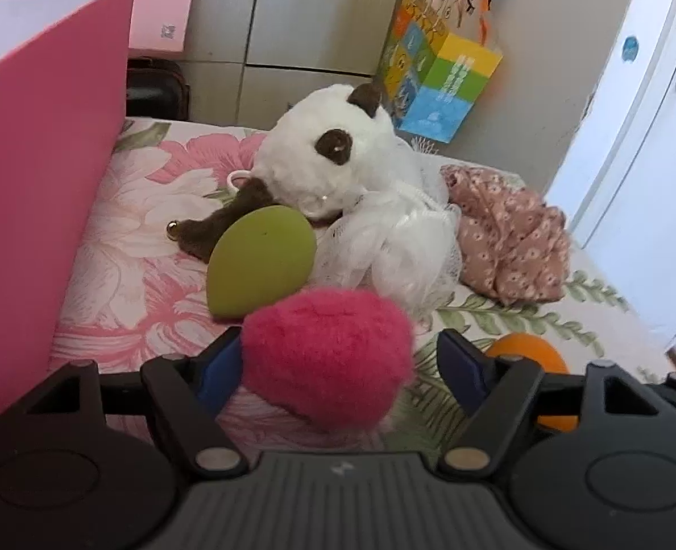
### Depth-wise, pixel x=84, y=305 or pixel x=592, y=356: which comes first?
pixel x=84, y=305

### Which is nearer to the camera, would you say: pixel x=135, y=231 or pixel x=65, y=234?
pixel x=65, y=234

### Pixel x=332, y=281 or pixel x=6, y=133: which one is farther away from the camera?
pixel x=332, y=281

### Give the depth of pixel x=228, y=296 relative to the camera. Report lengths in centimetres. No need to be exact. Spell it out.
sixteen centimetres

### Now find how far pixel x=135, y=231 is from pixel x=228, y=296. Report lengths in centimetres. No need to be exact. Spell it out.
seven centimetres

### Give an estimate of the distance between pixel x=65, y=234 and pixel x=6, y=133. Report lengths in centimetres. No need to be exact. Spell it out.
eight centimetres

